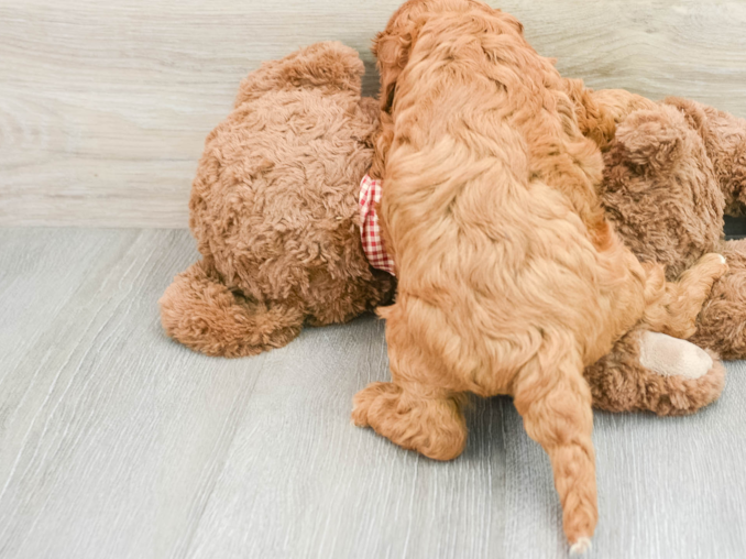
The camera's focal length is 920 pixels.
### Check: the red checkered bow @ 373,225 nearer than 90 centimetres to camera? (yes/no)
yes

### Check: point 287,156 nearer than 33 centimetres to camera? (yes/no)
no

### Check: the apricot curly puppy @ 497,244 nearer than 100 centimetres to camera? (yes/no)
yes

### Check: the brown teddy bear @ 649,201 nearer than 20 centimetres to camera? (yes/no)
no

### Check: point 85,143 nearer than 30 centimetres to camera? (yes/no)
no

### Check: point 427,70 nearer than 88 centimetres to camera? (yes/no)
yes

